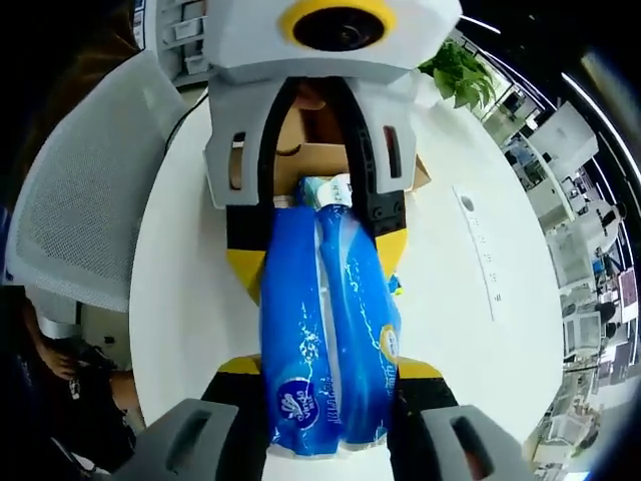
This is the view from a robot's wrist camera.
Q: Tell me the distance from the camera to pixel <215, 195>. Reply in plain English.
A: The estimated depth of pixel <215, 195> from the camera is 0.086m.
Q: Pixel <357, 410> is how far from the camera? Reply in plain English.
A: Pixel <357, 410> has a depth from the camera of 0.065m.
Q: Is pixel <461, 256> more in the foreground than pixel <378, 140>? Reply YES or NO.
A: NO
Q: which one is more distant pixel <393, 181> or pixel <274, 381>
Reply in plain English.
A: Depth comparison of pixel <393, 181> and pixel <274, 381>: the farther is pixel <393, 181>.
Q: Guess how far pixel <175, 266> is from the lens. Reply in plain English.
A: Pixel <175, 266> lies at roughly 0.204m from the camera.
Q: If you stretched a string from pixel <215, 195> straight to pixel <393, 181>, how long would it be? Reply in plain English.
A: The vector from pixel <215, 195> to pixel <393, 181> has a length of 0.086m.
Q: Distance of pixel <461, 256> relative to pixel <274, 381>? Reply in plain English.
A: The Euclidean distance from pixel <274, 381> to pixel <461, 256> measures 0.360m.
